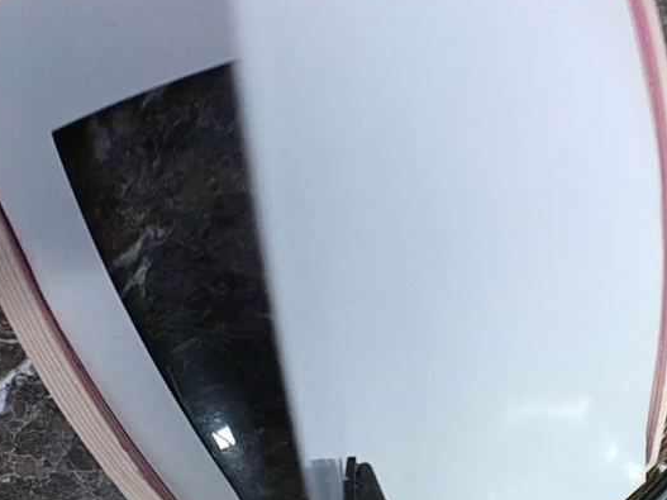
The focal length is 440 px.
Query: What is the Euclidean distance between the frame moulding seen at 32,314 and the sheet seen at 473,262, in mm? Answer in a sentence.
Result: The distance from the frame moulding seen at 32,314 to the sheet seen at 473,262 is 175 millimetres.
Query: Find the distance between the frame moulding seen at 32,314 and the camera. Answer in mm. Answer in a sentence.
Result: From the viewpoint of this photo, the frame moulding seen at 32,314 is 118 millimetres away.
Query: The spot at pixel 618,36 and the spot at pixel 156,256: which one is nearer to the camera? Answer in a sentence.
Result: Looking at the spot at pixel 618,36 and the spot at pixel 156,256, the camera sits closer to the spot at pixel 156,256.
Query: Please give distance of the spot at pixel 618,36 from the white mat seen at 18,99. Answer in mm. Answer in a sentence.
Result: A straight line from the spot at pixel 618,36 to the white mat seen at 18,99 would be 271 millimetres long.
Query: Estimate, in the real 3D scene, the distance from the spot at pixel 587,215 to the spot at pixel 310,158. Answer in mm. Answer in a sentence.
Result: The straight-line distance between the spot at pixel 587,215 and the spot at pixel 310,158 is 152 millimetres.
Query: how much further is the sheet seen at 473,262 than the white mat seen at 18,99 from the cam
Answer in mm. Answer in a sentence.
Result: With the white mat seen at 18,99 set to zero depth, the sheet seen at 473,262 sits at 80 millimetres.
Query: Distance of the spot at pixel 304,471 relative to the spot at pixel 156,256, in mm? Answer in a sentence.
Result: The distance from the spot at pixel 156,256 to the spot at pixel 304,471 is 119 millimetres.
